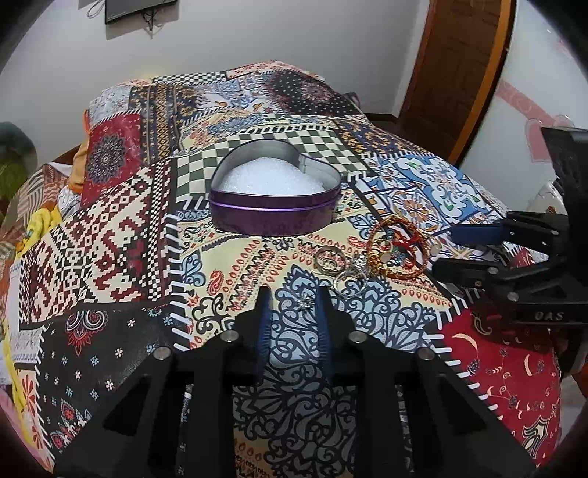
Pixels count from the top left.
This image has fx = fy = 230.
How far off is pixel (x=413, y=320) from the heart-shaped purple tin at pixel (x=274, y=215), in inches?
It comes to 4.4 in.
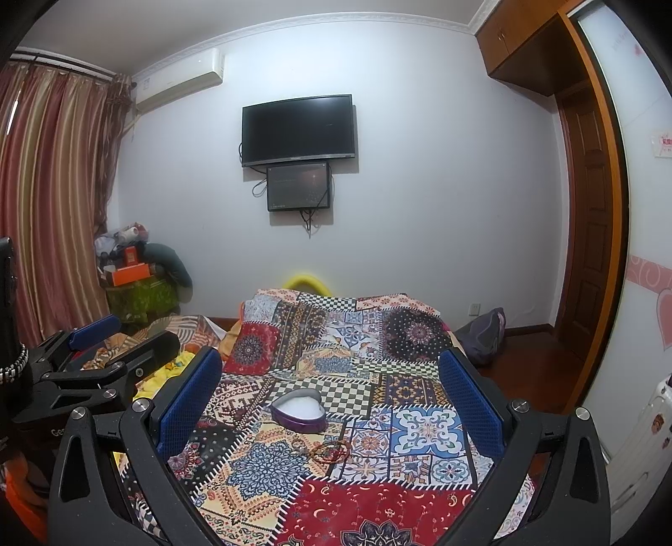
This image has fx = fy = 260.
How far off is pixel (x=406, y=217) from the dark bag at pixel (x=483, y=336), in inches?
It comes to 36.1 in.
